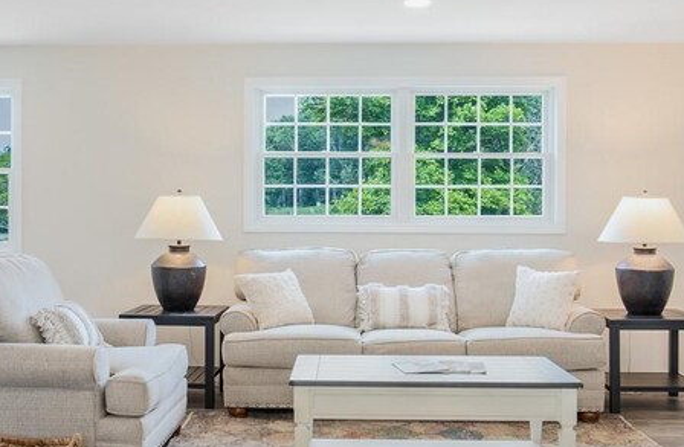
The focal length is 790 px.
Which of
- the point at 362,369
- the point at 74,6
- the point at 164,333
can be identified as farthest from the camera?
the point at 164,333

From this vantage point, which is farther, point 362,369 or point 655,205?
point 655,205

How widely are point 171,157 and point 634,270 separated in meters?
3.26

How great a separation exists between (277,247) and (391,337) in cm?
142

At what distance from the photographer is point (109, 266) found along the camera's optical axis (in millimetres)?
5756

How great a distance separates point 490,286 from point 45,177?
3.24m

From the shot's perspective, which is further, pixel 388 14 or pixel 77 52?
pixel 77 52

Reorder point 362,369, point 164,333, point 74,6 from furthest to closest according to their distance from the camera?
point 164,333 → point 74,6 → point 362,369

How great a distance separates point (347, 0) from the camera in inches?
180

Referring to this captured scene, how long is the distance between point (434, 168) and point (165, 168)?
1.93 metres

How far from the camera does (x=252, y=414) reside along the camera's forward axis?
15.3 feet

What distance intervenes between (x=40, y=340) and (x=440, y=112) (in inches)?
128

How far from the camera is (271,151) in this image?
584cm

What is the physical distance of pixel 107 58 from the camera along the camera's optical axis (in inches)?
228

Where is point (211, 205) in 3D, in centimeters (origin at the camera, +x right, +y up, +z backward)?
(-93, 13, -573)

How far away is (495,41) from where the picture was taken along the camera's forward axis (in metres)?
5.56

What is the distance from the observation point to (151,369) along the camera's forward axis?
364 centimetres

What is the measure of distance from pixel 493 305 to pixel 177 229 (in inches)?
82.0

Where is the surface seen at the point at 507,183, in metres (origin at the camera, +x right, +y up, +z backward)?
(1.21, 0.29, -5.76)

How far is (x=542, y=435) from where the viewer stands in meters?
4.15

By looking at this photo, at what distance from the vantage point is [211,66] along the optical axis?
18.9 feet

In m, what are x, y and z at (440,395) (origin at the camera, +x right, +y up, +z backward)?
(0.40, -0.71, -3.21)

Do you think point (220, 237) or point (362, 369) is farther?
point (220, 237)
